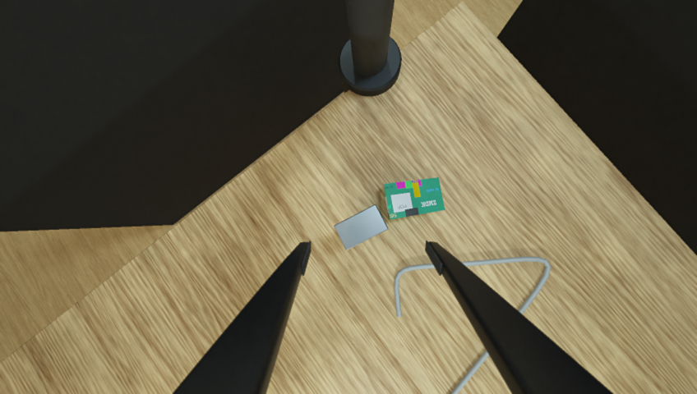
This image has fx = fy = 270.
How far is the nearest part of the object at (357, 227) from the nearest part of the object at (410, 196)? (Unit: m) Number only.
0.012
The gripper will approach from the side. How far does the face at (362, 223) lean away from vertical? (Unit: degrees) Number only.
90
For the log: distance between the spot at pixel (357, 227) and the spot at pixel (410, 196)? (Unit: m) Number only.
0.145
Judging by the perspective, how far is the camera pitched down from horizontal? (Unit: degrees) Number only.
84
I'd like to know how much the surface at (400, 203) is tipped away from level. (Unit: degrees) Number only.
24
